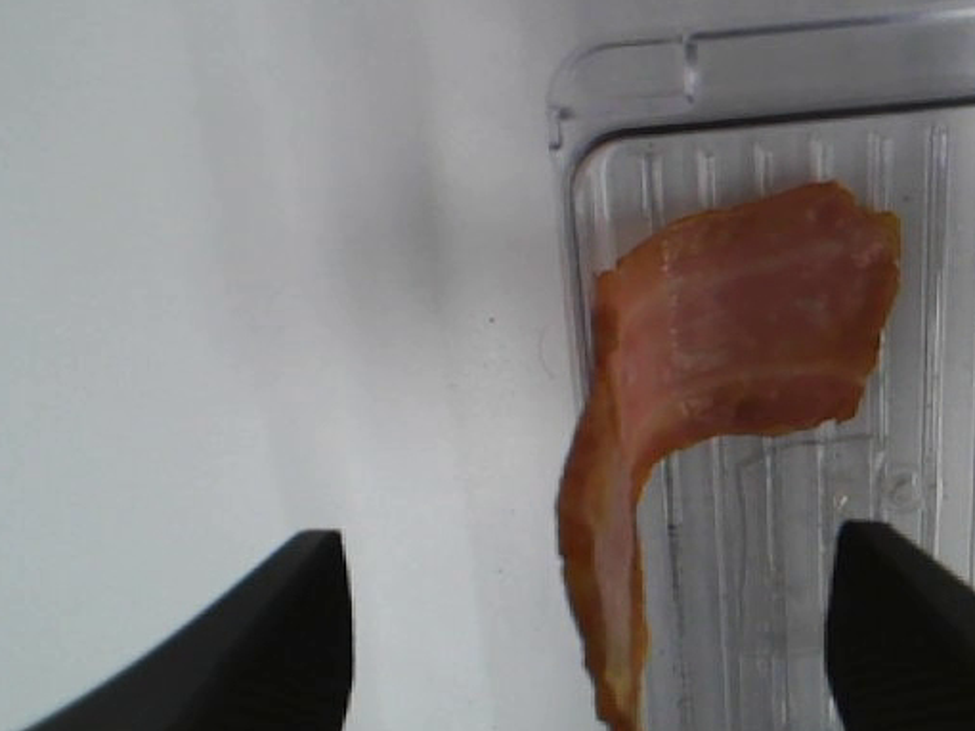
> Work out how far the bacon located at <736, 324> is from the camera's viewpoint. Measure in centimeters.
18.8
> Gripper-to-bacon located at <736, 324> alignment offset, please. Measure in centimeters.
3.1 to the right, 1.0 up
